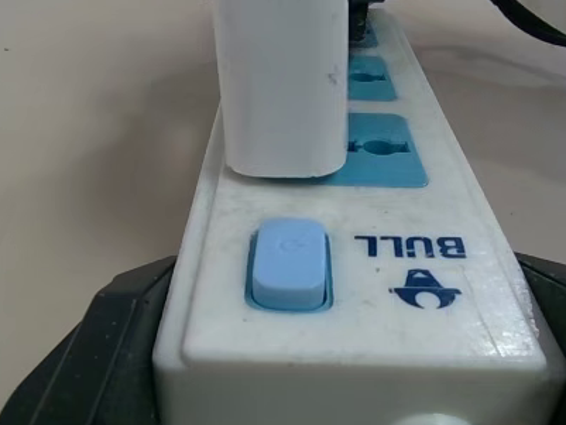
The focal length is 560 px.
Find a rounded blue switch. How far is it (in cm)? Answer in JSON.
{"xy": [291, 244], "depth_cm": 8.7}
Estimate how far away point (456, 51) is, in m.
0.277
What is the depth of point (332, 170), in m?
0.107
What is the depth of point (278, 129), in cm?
10.0
